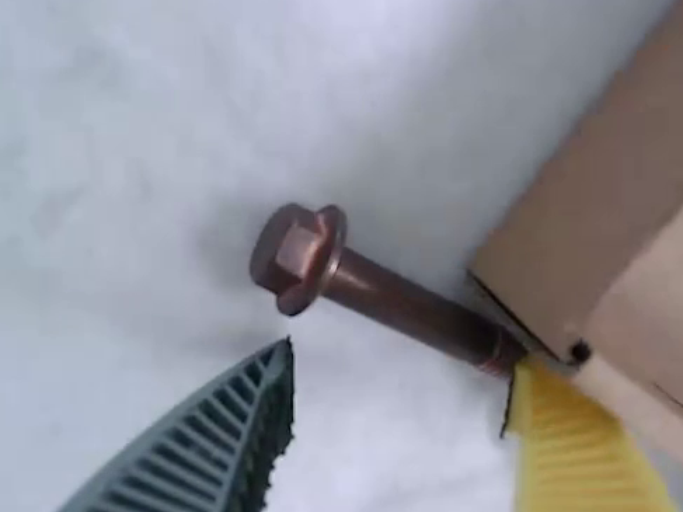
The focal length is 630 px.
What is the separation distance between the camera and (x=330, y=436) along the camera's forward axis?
131 mm

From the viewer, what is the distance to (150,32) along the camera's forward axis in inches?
4.22

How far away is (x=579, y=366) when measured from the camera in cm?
9.1

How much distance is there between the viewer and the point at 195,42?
0.109m

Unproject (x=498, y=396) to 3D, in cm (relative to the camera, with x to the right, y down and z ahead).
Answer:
(3.3, 2.9, 13.4)

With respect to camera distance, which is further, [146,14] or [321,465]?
[321,465]

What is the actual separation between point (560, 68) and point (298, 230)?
0.058 m

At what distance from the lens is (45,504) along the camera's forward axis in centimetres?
12.5

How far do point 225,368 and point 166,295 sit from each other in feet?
0.061

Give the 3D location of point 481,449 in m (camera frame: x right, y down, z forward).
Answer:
(0.030, 0.041, 0.136)

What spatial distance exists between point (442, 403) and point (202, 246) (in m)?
0.059

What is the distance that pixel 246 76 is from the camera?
0.111 m

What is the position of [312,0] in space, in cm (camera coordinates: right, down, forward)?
(-0.5, -4.4, 11.0)

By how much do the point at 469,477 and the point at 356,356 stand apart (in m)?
0.038

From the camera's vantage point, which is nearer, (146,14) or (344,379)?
(146,14)

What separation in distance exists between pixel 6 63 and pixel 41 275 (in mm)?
37

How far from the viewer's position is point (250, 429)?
0.100m

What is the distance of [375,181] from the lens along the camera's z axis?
119 millimetres

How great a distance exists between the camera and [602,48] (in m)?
0.119
